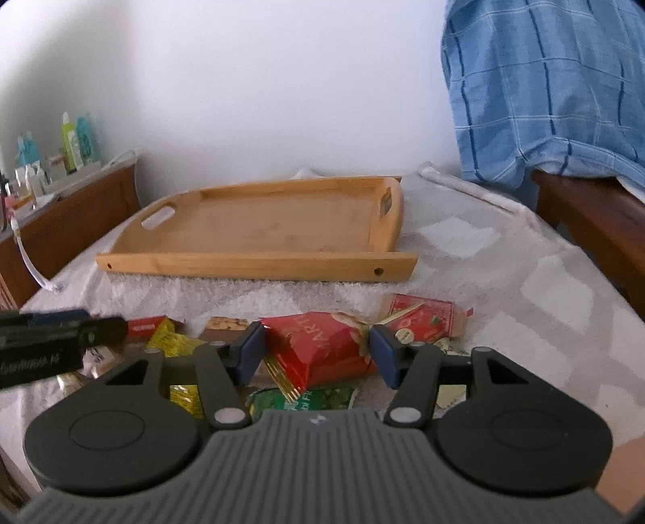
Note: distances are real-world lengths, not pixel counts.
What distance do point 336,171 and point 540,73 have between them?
0.509 m

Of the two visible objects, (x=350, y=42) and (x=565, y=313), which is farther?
(x=350, y=42)

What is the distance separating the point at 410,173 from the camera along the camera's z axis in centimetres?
60.0

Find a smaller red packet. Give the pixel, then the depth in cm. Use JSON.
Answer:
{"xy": [427, 321], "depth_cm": 19.3}

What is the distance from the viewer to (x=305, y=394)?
14.4 cm

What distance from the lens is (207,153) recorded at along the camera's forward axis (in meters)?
0.701

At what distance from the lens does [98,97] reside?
2.065ft

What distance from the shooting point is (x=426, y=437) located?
0.051 meters

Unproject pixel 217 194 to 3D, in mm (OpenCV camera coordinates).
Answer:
(-181, -110, 507)

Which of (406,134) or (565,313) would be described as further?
(406,134)

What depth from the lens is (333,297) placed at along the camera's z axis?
0.799ft

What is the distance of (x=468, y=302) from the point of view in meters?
0.213

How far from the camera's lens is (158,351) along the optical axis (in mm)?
80

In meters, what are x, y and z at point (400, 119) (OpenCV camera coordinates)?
(0.181, -0.305, 0.601)

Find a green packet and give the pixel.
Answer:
(306,397)

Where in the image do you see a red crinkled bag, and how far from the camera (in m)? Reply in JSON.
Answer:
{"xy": [323, 351], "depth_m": 0.123}

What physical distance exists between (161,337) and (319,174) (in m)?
0.586

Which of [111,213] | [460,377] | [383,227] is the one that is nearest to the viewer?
[460,377]

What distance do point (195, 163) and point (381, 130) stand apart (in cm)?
47.5

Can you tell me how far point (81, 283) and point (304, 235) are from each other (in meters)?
0.325
